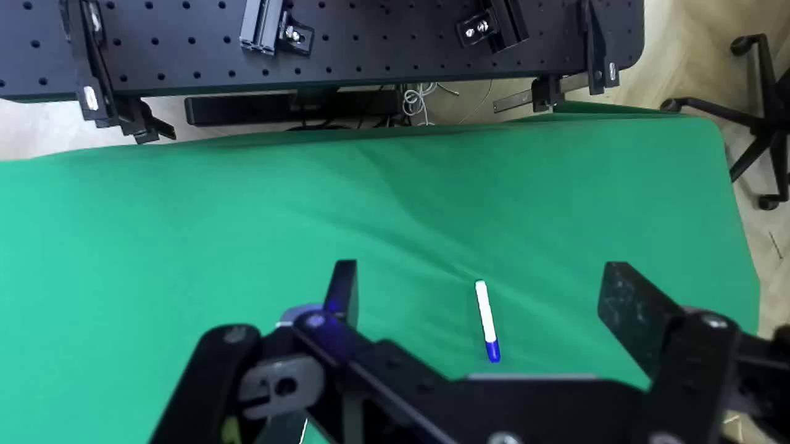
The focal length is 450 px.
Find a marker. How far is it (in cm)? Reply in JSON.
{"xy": [489, 333], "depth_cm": 69.0}
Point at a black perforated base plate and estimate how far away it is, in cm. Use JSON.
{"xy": [385, 39], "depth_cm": 52.6}
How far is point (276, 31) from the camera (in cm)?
48.4
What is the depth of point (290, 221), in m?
0.60
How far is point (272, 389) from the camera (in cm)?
11.2
